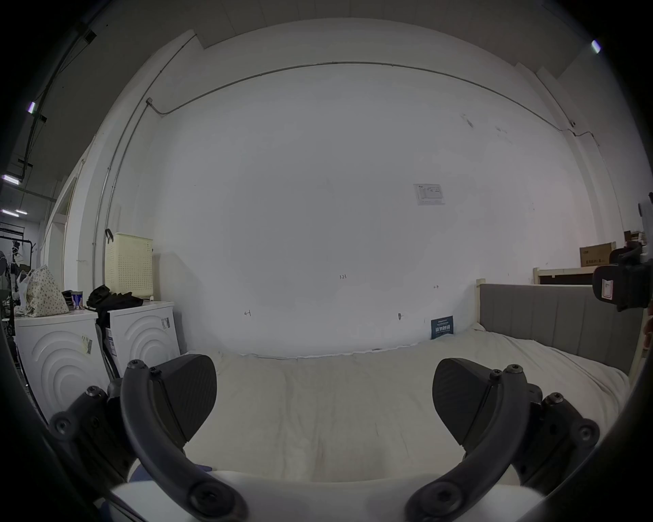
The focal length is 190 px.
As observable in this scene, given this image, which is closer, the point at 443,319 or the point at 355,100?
the point at 443,319

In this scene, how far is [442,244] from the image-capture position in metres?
1.156

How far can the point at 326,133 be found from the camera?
4.075ft

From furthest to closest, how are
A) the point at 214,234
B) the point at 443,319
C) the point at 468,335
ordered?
the point at 214,234, the point at 443,319, the point at 468,335

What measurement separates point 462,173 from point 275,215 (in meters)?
1.455

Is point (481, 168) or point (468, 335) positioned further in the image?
point (481, 168)

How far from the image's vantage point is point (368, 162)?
1214 mm

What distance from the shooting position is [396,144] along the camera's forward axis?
121.7cm

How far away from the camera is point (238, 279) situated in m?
1.199

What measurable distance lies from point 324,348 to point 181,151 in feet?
6.964

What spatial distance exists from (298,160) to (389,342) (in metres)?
1.367

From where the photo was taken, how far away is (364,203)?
1.196m

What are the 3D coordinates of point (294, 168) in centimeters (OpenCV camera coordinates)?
(-22.8, -64.7, 123.1)

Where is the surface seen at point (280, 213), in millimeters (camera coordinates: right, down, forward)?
(-302, -316, 1213)

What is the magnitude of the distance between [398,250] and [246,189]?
3.663ft

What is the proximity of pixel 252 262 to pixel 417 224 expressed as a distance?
1.103 metres

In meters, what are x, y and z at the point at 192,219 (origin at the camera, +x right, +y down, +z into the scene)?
(-1.044, -0.330, 1.250)

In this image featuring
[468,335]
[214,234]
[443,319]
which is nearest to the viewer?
[468,335]

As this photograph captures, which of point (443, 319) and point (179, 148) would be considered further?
point (179, 148)

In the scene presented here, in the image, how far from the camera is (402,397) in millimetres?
543

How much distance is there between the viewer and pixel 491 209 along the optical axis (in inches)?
45.30

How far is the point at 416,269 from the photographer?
1154 millimetres

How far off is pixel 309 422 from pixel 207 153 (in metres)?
1.906
